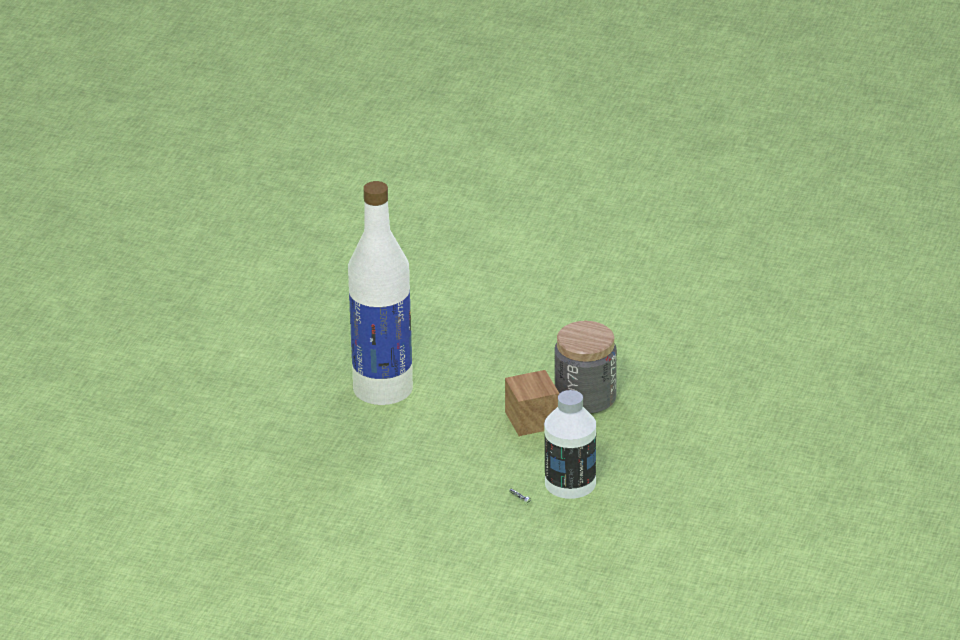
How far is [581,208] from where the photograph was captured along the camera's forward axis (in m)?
4.81

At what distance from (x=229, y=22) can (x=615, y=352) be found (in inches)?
43.95

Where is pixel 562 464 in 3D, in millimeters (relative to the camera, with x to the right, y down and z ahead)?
(100, 174, 4255)

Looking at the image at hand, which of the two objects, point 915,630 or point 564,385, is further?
point 564,385

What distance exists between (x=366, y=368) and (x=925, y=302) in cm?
75.7

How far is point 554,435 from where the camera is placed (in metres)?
4.24

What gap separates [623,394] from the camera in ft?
14.62

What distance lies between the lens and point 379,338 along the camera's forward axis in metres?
4.39

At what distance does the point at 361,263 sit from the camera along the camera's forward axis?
4.34 meters

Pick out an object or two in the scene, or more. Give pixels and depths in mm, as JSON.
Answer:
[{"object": "block", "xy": [530, 401], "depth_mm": 4363}, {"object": "jar", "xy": [587, 363], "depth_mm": 4376}]

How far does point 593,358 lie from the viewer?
172.14 inches

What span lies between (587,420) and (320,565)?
14.42 inches

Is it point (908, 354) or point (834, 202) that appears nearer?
point (908, 354)

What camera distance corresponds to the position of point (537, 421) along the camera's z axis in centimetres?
438.4

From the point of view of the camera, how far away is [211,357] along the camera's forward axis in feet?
14.89

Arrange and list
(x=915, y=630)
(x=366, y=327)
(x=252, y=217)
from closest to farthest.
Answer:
(x=915, y=630) < (x=366, y=327) < (x=252, y=217)

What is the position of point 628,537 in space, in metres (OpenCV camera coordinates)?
(0.178, 0.260, 4.218)

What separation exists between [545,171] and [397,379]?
57.5 cm
